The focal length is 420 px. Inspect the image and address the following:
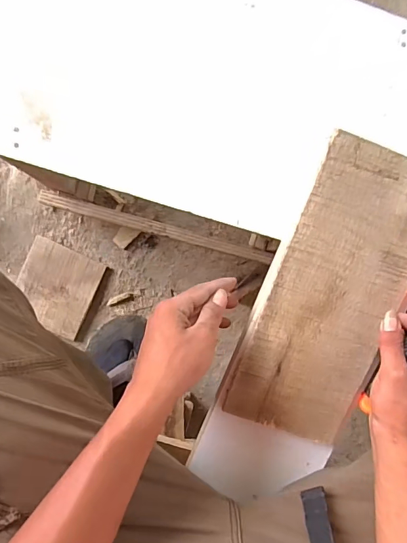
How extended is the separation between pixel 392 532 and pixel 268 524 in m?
0.110

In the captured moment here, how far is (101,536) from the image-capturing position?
0.284 metres

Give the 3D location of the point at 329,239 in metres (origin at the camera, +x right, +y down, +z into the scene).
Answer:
(0.118, -0.026, 0.411)

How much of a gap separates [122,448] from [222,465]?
179 mm

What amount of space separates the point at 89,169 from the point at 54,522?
309mm

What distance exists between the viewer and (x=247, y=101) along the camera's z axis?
427mm

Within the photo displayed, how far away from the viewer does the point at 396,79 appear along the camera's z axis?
17.12 inches

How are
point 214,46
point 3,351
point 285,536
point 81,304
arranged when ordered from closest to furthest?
point 3,351
point 285,536
point 214,46
point 81,304

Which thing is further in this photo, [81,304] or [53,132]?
[81,304]

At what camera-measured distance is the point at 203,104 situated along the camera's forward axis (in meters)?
0.424

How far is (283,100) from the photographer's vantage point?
0.426m

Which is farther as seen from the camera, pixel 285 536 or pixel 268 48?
pixel 268 48

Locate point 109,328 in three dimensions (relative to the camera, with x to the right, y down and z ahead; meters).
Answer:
(-0.149, 0.094, 0.652)

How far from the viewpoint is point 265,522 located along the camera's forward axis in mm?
373

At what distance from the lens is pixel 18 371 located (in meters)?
0.325

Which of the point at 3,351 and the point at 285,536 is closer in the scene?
the point at 3,351

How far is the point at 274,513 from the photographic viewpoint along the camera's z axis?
38.3cm

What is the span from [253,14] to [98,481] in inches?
16.70

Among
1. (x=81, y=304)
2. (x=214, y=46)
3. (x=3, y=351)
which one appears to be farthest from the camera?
(x=81, y=304)

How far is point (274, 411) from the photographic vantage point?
1.401ft

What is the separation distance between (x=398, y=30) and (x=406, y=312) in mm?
263

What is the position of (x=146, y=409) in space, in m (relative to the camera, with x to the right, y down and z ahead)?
(-0.045, 0.111, 0.318)

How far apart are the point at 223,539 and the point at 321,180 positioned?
33.9 centimetres
